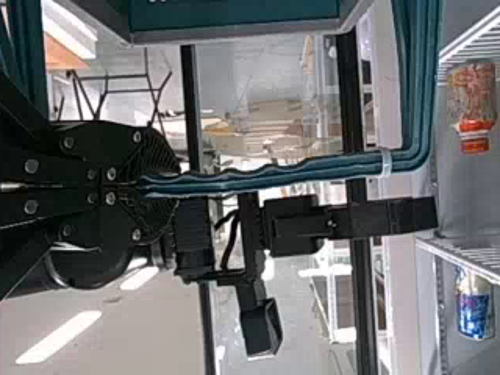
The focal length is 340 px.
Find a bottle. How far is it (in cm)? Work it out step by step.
Location: (471, 78)
Opposite edges: (469, 62), (474, 154)
Size in pixels = √((474 - 469)² + (154 - 62)²) = 92 px
Real size ≈ 13.0 cm
Distance = focal length · real size / size in pixels = 340 · 13.0 / 92 = 48.0 cm
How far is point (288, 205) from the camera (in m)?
0.309
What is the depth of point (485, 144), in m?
0.486
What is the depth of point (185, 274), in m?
0.346
